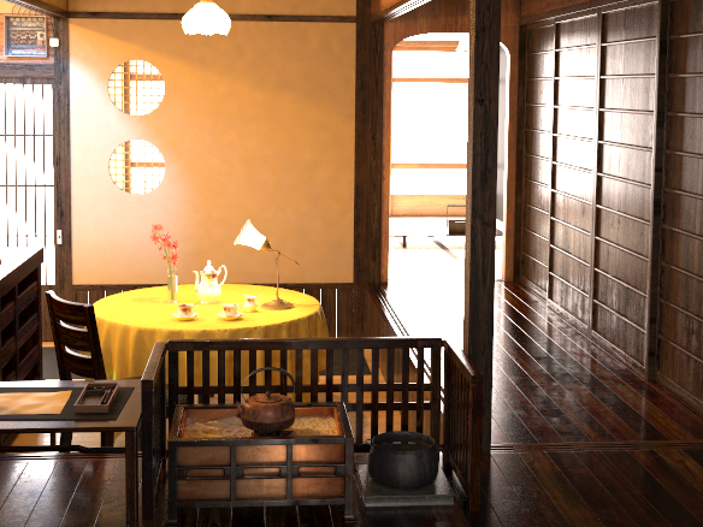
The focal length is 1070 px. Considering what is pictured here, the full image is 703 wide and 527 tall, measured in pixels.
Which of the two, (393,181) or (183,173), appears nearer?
(183,173)

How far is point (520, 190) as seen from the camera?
327 inches

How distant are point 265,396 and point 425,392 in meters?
1.75

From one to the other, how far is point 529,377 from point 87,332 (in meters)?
2.29

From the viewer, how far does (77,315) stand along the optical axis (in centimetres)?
491

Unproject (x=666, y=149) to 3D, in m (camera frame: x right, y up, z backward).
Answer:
(1.60, 0.58, -5.41)

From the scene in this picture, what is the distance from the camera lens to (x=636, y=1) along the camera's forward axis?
18.5ft

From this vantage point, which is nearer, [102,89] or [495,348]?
[495,348]

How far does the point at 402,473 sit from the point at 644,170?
251cm

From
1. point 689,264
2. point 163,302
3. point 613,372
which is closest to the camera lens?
point 689,264

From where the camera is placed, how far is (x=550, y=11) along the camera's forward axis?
7236 millimetres

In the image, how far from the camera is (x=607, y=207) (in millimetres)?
6213

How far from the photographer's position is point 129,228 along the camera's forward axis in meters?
8.09

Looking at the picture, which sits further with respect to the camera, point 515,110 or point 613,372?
point 515,110

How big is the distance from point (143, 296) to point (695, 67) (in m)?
3.38

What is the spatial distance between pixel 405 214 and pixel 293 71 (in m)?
4.76

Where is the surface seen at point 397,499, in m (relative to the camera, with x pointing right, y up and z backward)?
(0.17, -0.85, -3.94)

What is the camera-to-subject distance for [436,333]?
6641mm

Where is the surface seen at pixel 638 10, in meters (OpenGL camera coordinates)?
(1.55, 1.36, -5.67)

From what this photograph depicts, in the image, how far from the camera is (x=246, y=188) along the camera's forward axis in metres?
8.12

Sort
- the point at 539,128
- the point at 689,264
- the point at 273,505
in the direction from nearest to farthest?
the point at 273,505 → the point at 689,264 → the point at 539,128

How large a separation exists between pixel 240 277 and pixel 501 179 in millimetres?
4839

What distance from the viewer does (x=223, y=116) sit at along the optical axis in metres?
8.01
